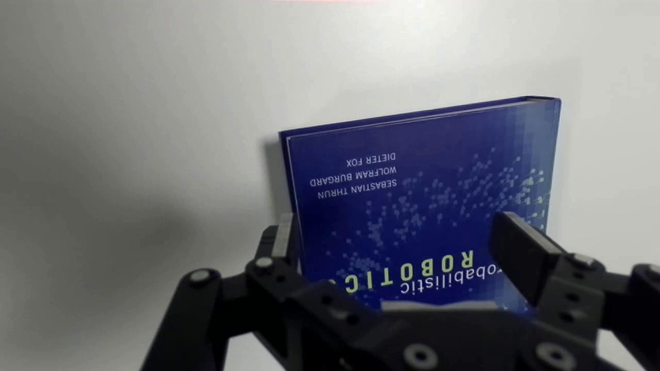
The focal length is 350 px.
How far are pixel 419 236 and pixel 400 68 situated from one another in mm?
129

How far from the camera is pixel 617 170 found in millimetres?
334

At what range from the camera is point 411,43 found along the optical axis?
0.263 metres

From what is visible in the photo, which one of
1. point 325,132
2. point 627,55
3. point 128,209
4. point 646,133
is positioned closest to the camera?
point 325,132

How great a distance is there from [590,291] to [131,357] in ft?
1.068

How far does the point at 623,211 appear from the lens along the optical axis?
1.148 ft

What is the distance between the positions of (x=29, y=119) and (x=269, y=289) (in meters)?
0.232

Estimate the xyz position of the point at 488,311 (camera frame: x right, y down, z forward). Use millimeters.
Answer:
(41, 31, 88)

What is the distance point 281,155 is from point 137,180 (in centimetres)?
10.4

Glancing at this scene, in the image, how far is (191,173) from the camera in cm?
26.0

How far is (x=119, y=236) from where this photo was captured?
0.263 m

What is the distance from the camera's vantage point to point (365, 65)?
262 mm

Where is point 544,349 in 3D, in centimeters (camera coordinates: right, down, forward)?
(4.4, 3.3, 7.1)

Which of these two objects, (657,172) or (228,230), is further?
(657,172)

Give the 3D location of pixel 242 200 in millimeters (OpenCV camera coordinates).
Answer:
(-64, 12, 273)

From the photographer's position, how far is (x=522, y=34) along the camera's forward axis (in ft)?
0.912

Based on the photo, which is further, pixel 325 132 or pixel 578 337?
pixel 325 132

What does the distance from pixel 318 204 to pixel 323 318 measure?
6.52 inches

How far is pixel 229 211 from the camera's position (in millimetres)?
273

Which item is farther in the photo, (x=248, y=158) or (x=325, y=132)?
(x=248, y=158)

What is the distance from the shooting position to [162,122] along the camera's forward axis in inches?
9.72

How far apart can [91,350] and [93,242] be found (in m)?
0.095

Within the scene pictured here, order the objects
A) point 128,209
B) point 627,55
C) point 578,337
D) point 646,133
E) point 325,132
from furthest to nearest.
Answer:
point 646,133, point 627,55, point 128,209, point 325,132, point 578,337
